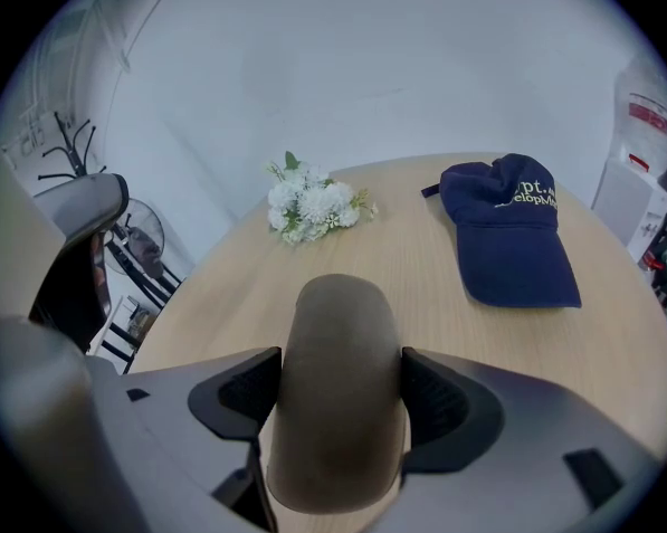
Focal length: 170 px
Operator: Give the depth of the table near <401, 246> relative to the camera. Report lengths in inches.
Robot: 9.1 inches
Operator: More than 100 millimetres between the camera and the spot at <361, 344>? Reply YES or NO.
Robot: NO
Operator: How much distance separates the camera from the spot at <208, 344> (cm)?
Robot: 22.1 centimetres
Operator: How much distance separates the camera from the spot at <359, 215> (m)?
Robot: 0.300 metres
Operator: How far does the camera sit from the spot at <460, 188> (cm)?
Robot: 18.7 centimetres
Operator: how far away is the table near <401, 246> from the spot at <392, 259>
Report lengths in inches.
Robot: 1.1 inches
